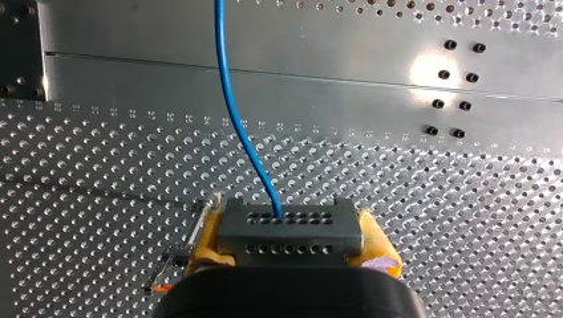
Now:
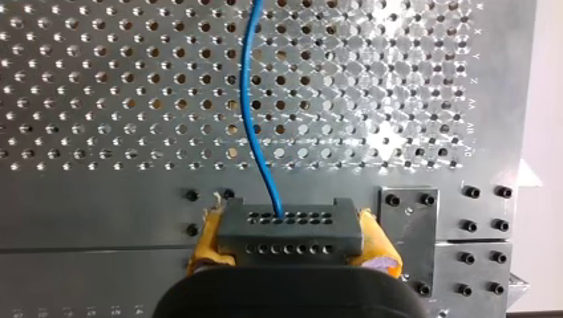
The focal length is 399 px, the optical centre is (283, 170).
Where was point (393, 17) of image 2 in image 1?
out of view
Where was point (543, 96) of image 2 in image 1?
out of view
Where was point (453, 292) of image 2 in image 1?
out of view
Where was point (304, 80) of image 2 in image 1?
out of view
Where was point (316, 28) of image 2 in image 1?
out of view
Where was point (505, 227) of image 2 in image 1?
out of view
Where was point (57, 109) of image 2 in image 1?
out of view
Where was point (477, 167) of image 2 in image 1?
out of view
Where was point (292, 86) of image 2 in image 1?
out of view
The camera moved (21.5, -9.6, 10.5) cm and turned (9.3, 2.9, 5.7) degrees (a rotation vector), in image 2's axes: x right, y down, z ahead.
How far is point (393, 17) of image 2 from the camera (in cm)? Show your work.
Match in image 1: out of view, so can't triangulate
Depth ≈ 32.4 cm
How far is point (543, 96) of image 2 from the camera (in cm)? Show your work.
Match in image 1: out of view, so can't triangulate
Depth ≈ 37.2 cm
